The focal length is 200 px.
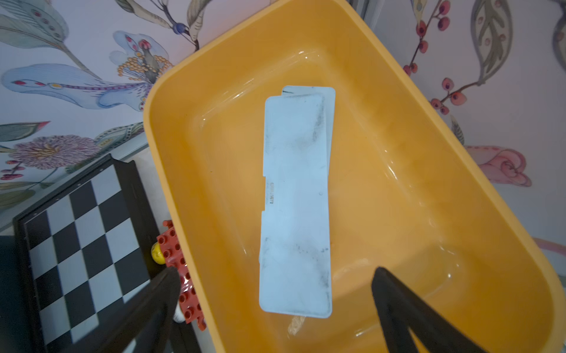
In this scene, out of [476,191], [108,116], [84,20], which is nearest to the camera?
[476,191]

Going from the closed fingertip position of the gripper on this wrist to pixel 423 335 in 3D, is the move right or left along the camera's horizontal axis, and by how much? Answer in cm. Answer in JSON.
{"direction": "right", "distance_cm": 4.7}

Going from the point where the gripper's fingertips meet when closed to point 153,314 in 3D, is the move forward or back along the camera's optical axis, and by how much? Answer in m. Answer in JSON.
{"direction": "back", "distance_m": 0.017}

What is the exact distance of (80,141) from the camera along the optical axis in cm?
28.3

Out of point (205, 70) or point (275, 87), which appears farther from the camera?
point (275, 87)

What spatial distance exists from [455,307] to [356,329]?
92 millimetres

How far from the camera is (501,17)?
163 millimetres

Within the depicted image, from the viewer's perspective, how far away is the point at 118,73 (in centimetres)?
23.1

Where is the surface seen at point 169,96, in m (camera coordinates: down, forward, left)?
(-0.080, 0.233, 0.125)

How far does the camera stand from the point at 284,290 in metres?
0.174

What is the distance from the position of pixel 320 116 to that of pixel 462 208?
14.8 centimetres

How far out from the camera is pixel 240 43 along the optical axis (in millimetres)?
228

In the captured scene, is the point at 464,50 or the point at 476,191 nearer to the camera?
the point at 476,191

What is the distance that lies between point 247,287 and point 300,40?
11.35 inches

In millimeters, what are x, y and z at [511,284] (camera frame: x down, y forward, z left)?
(84, 154, -183)

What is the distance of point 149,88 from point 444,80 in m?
0.360

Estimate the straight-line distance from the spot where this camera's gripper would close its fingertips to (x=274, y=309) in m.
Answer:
0.100

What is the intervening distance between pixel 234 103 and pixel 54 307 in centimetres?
31.1

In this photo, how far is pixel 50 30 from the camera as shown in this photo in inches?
6.80

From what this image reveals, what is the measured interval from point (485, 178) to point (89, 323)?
0.404m

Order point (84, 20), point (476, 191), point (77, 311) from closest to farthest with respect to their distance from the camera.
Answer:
point (476, 191)
point (84, 20)
point (77, 311)

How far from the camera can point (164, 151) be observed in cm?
21.4

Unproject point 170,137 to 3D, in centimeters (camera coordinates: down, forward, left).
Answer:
(-3.5, 23.5, 12.6)

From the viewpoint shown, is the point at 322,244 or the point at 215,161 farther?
the point at 215,161

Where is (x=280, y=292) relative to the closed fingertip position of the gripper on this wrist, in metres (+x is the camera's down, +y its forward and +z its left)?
(0.051, 0.079, -0.003)

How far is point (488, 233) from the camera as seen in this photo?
0.531 feet

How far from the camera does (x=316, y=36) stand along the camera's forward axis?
0.247 meters
